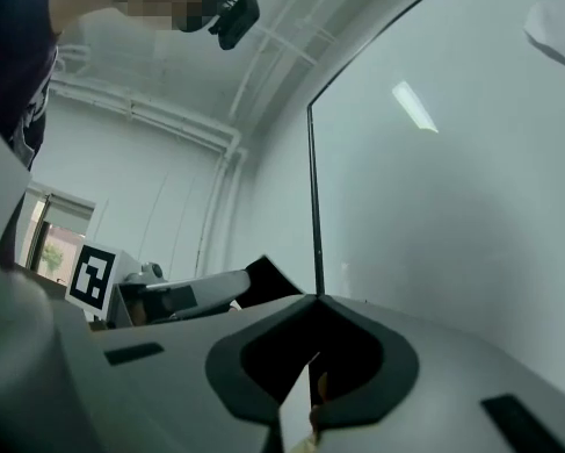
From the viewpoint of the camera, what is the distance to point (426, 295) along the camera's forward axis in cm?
13.2

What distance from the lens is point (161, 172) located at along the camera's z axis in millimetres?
1736

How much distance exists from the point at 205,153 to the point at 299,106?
1.275 meters

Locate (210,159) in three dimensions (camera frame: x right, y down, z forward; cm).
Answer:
(-90.4, -79.5, 203.4)

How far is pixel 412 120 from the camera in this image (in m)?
0.167

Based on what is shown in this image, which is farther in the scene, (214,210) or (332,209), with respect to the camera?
(214,210)

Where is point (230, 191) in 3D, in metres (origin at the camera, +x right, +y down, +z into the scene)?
(-0.605, -0.396, 1.983)

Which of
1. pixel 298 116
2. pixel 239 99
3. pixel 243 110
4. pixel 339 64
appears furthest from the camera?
pixel 243 110

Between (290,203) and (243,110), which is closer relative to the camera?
(290,203)

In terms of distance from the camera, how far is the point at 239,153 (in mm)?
2091

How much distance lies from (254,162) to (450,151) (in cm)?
240.8

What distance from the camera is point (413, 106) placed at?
0.541ft

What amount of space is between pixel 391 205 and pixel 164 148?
241.9 centimetres

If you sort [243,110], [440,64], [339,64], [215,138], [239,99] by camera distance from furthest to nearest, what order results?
1. [243,110]
2. [215,138]
3. [239,99]
4. [339,64]
5. [440,64]

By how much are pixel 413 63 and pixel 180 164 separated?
2232 millimetres

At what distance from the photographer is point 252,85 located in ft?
6.077

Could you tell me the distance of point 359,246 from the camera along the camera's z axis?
223mm

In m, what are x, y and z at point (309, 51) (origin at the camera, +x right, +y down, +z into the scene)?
(0.208, -1.934, 1.389)

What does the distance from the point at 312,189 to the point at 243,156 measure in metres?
1.982

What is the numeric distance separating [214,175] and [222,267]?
104.6cm

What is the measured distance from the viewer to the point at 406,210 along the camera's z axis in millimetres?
167

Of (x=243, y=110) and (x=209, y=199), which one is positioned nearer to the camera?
(x=209, y=199)

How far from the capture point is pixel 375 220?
0.675ft
